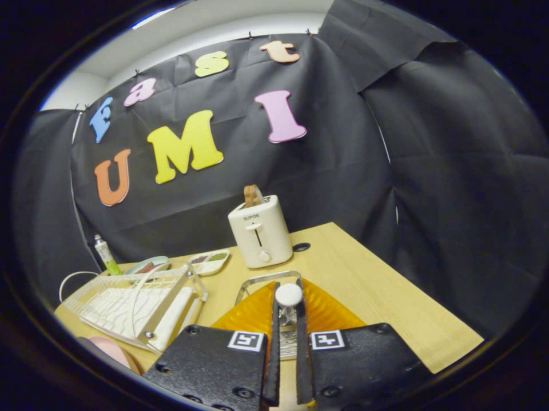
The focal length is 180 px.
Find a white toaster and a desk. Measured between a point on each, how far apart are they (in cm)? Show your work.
White toaster: pixel (261, 231), depth ≈ 39.2 cm
Desk: pixel (375, 285), depth ≈ 25.2 cm
Difference in the image plane ≈ 21.9 cm
Depth difference = 39.2 − 25.2 = 14.0 cm
Straight-line distance = √(difference in the image plane² + depth difference²) = √(21.9² + 14.0²) = 26.0 cm
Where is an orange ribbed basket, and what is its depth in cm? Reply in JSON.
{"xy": [326, 311], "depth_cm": 9.5}
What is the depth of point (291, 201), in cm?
74.2
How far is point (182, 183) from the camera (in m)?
0.672
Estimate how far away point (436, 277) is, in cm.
53.1
